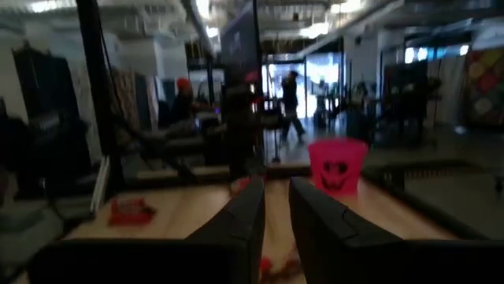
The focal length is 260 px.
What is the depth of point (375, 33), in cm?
478.0
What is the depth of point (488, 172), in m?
2.923
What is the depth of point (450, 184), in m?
2.650
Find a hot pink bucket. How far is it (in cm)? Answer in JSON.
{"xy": [336, 154], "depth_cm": 61.4}
